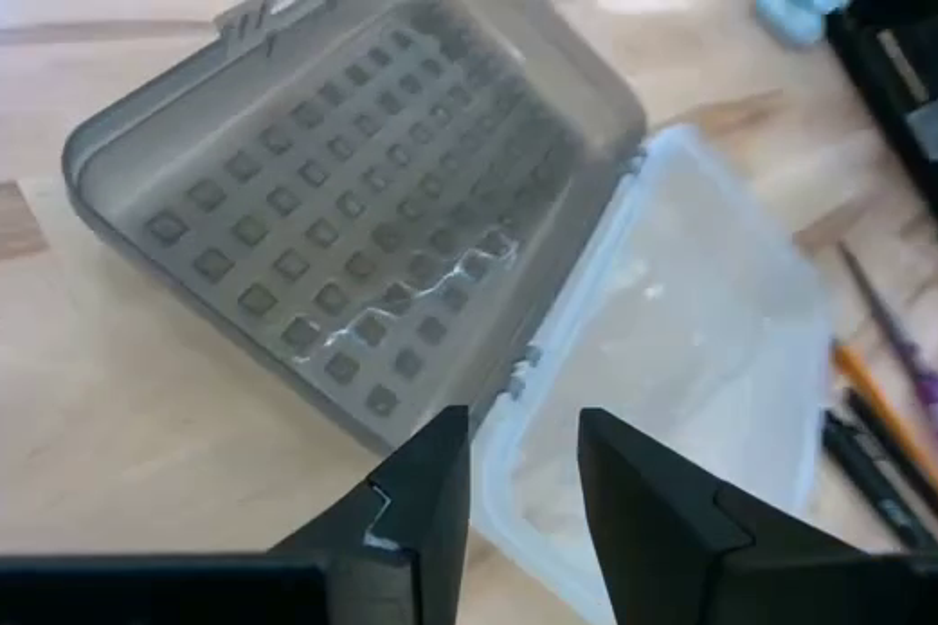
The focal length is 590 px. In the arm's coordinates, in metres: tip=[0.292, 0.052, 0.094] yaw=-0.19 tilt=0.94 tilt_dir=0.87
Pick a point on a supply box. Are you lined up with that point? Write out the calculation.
Supply box: at (378, 215)
Spot straight below the gripper: (331, 503)
Error right in the picture ≈ 0.005 m
Error up in the picture ≈ 0.110 m
Picture right, in the arm's axes = (cos(yaw), sin(yaw)) = (cos(-0.19), sin(-0.19)) = (0.982, -0.189)
Picture up, in the arm's axes = (-sin(yaw), cos(yaw)) = (0.189, 0.982)
Move = error right × picture right + error up × picture up = 0.005 × (0.982, -0.189) + 0.110 × (0.189, 0.982) = (0.026, 0.107) m
Goal = tip + move = (0.292, 0.052) + (0.026, 0.107) = (0.318, 0.159) m
Distance to move = √(0.026² + 0.107²) = 0.110 m
Lined up (within 0.02 m)? 0.110 ≥ 0.02, so no
